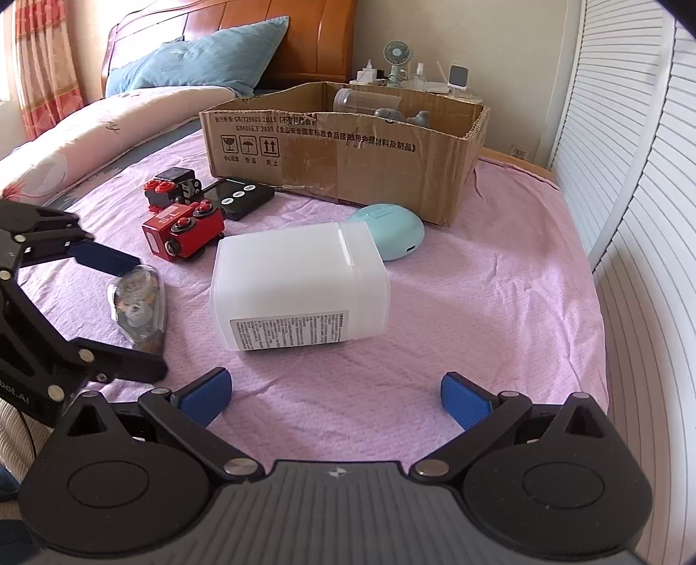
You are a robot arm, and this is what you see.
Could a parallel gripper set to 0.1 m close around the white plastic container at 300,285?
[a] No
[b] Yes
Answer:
b
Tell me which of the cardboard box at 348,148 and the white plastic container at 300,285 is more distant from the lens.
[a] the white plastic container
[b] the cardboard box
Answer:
b
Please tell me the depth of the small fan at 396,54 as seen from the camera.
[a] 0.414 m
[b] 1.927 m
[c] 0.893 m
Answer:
c
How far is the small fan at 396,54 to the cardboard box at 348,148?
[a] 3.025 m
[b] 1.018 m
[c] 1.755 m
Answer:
b
